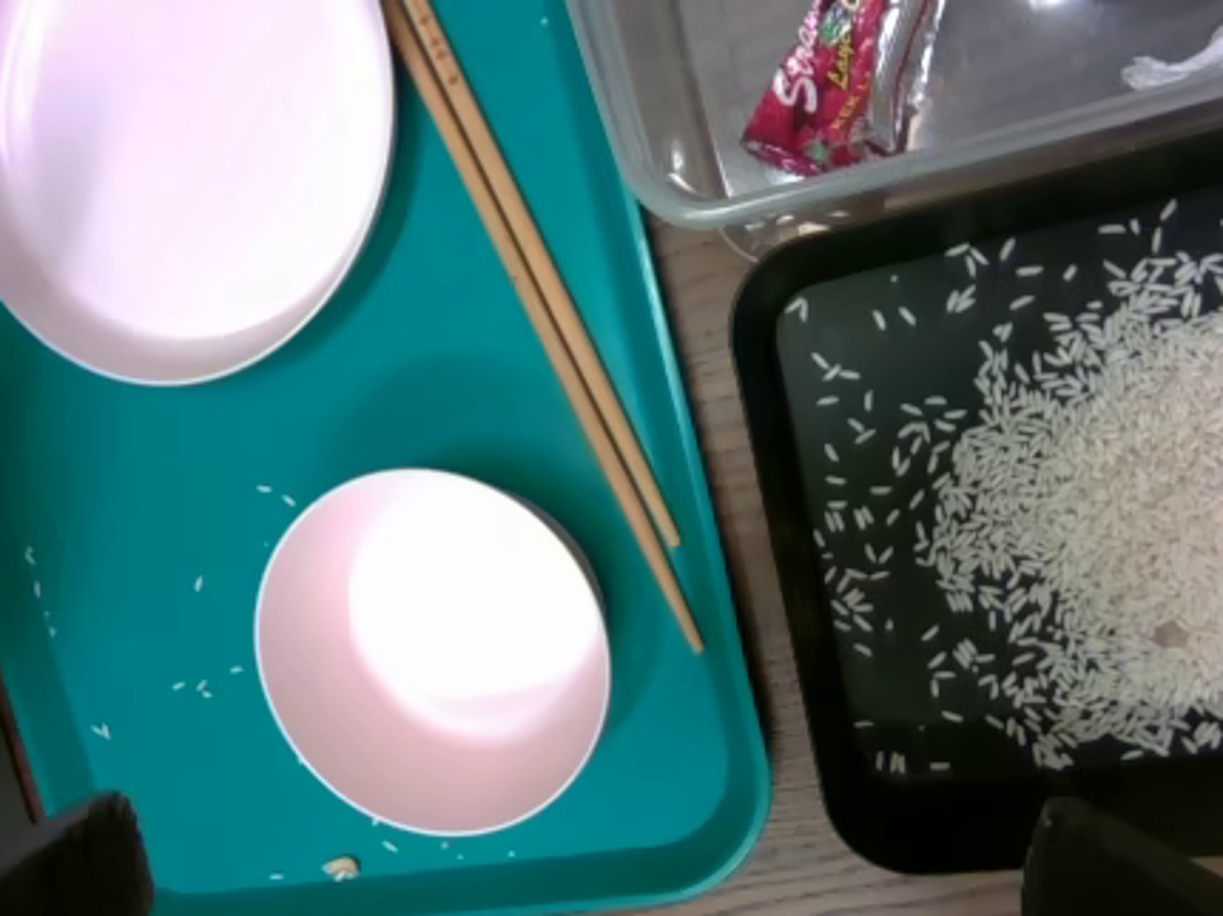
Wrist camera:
What's the actual width across the pink-white plate seen at (428, 615)?
Answer:
About 12.5 cm across.
Which is closer: the teal tray, the chopstick seen at (567, 368)?
Answer:
Closer: the chopstick
